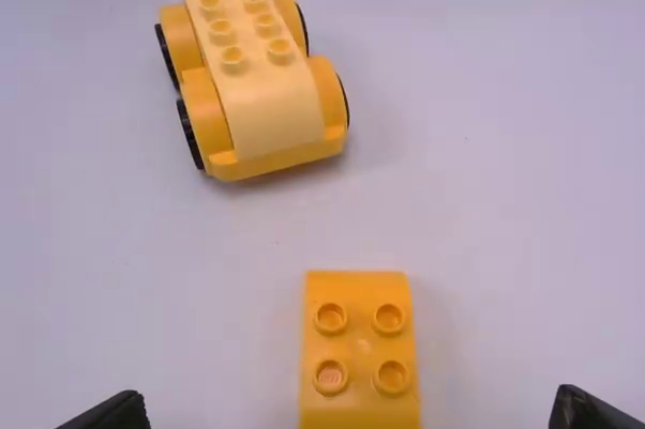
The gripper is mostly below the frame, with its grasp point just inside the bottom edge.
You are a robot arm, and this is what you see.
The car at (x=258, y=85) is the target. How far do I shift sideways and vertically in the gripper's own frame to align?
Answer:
Left by 2.9 cm, up by 6.4 cm
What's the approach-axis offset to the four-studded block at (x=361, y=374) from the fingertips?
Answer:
1.4 cm
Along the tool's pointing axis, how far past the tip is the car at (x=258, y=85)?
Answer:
8.0 cm
